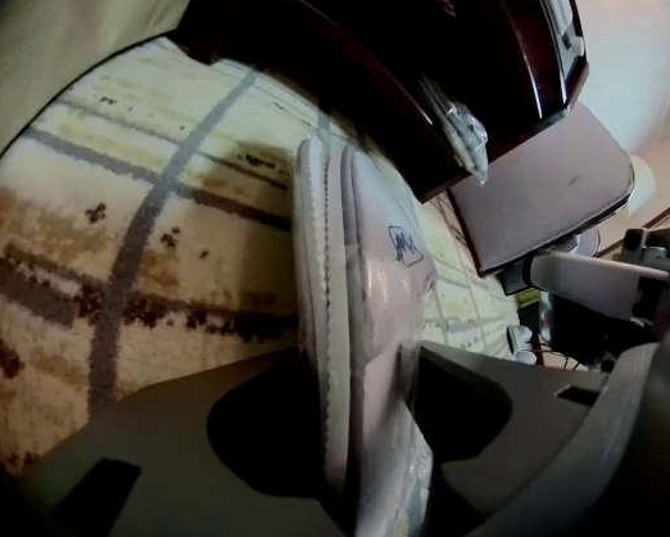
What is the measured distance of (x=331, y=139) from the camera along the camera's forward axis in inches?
9.46

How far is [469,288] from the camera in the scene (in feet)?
1.37

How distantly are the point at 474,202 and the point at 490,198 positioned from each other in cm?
6.4

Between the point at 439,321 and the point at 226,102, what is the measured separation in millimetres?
378

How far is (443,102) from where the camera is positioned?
0.744ft

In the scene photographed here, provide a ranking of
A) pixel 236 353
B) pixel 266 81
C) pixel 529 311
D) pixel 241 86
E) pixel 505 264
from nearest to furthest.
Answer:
pixel 236 353, pixel 241 86, pixel 266 81, pixel 505 264, pixel 529 311

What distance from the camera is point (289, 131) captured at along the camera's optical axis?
190mm

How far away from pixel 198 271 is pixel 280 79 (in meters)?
0.31

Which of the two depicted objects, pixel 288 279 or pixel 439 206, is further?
pixel 439 206

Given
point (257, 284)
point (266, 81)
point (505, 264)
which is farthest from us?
point (505, 264)

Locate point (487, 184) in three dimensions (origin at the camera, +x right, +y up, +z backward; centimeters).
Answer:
(55.4, 29.9, -54.0)

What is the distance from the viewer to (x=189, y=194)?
11.0cm

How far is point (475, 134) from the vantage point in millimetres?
205

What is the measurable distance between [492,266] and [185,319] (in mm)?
699

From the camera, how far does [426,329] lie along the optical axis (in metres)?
0.22

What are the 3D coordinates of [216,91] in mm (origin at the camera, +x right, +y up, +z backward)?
(-132, 178, -140)

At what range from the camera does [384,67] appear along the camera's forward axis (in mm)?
162

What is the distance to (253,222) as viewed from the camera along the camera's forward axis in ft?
0.44

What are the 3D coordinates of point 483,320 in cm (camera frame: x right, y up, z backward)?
(37.7, -14.6, -41.7)

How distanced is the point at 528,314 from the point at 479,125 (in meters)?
1.69

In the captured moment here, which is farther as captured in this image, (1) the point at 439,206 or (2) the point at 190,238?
(1) the point at 439,206

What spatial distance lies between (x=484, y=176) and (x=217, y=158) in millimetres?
372

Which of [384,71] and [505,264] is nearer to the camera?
[384,71]
